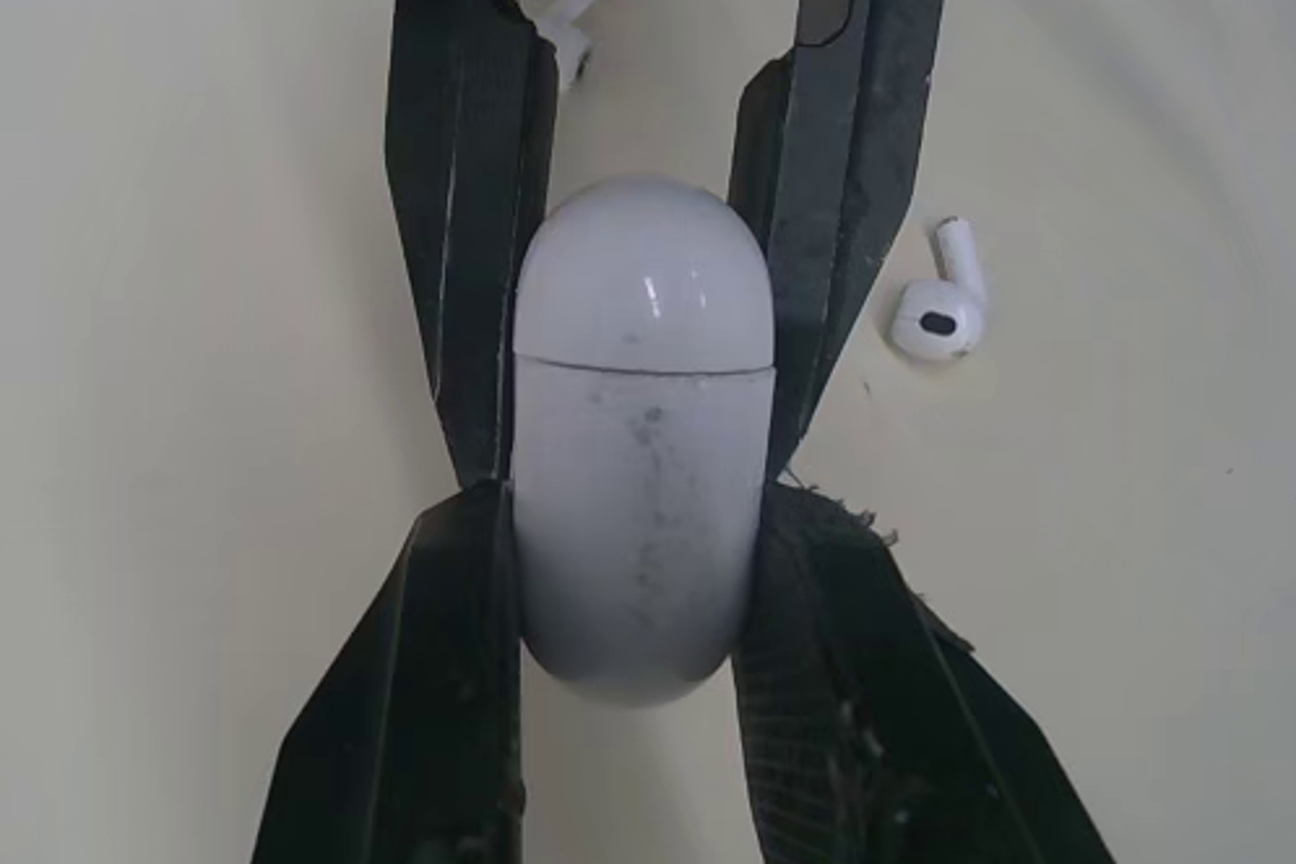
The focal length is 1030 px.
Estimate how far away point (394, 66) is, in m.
0.099
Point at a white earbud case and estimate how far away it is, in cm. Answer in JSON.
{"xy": [641, 464], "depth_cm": 7.7}
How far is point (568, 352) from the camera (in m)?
0.080
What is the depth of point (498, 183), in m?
0.097
